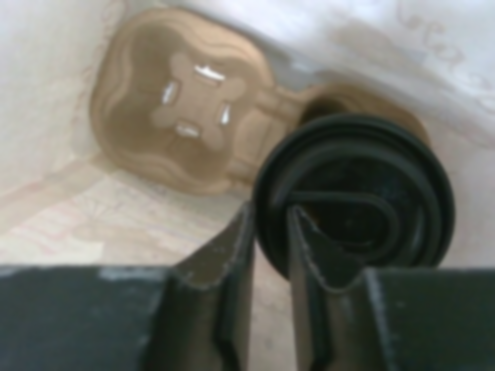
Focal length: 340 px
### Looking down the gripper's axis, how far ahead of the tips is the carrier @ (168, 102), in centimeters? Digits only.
7.8

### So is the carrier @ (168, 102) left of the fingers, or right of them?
left

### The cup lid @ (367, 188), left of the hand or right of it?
right

